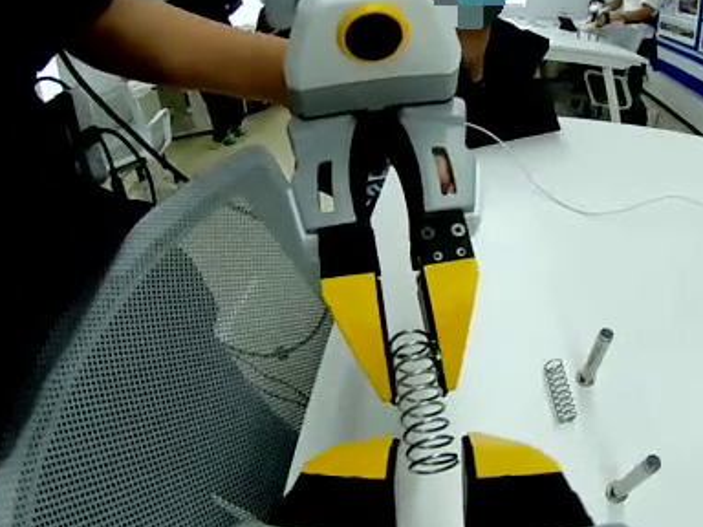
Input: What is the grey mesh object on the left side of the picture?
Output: It looks like the mesh back of a chair.
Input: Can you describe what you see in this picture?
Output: A hand-held gripper with yellow-tipped jaws holds a metal coil over a white table with another coil and two metal pegs on it, while a mesh chair and people are visible around it.
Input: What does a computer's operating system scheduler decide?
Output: Which task runs next on the processor
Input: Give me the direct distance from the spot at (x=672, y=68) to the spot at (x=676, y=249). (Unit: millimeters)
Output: Approximately 4165 millimetres.
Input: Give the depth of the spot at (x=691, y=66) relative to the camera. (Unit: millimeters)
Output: Approximately 2233 millimetres.
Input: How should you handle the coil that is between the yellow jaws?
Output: Grip it gently and keep it steady, so that it doesn't bend or spring out of the jaws.
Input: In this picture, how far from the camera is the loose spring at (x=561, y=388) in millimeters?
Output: Approximately 247 millimetres.
